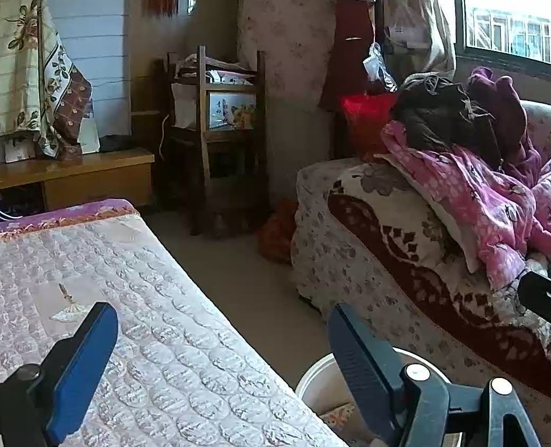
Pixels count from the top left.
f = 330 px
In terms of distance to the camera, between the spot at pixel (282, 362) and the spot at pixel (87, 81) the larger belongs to the spot at pixel (87, 81).
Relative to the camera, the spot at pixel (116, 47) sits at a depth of 139 cm.
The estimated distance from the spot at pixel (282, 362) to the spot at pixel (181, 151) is 113 cm.
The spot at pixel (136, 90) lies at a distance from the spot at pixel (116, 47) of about 28 cm.
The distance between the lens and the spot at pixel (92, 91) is 140 cm.
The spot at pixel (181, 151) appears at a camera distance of 156 cm.
